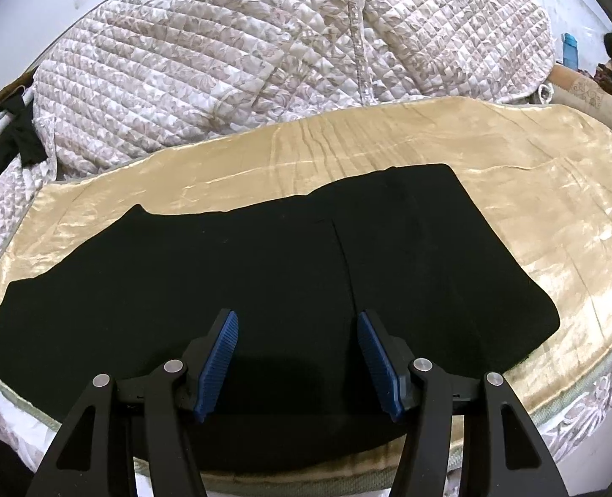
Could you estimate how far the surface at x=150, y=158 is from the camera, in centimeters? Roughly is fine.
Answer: 40cm
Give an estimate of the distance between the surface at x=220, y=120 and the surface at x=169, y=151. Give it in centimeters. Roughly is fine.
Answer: 11cm
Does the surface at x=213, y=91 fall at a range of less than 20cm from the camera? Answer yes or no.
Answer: No
